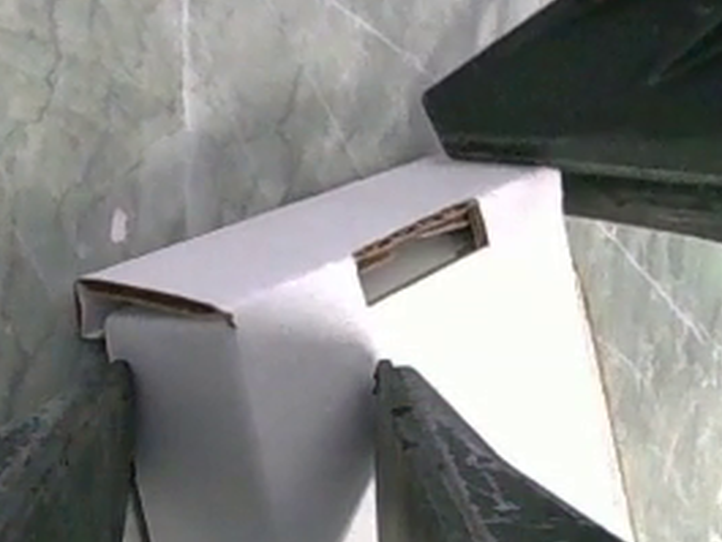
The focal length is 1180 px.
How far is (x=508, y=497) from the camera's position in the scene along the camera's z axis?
9.9 cm

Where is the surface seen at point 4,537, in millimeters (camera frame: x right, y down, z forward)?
(-27, 20, 88)

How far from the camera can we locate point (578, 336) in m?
0.188

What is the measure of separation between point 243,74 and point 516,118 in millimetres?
43

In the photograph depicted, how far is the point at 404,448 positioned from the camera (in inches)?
4.42

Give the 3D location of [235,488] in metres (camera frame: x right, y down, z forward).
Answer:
(-0.015, 0.026, 0.140)

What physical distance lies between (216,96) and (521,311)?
55 millimetres

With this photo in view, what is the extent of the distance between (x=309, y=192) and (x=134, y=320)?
5.0cm

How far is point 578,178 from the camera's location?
19.4 centimetres

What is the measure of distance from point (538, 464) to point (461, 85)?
0.201 feet

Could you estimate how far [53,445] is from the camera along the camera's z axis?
0.109 metres

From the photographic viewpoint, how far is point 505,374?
0.173 m

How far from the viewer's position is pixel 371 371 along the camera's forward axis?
0.494 ft

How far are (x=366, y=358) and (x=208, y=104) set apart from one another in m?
0.046

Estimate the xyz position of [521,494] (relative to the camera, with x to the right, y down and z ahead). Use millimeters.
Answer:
(13, 19, 100)

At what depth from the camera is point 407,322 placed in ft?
0.514

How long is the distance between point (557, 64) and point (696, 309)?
134 mm

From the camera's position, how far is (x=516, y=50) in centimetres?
19.0
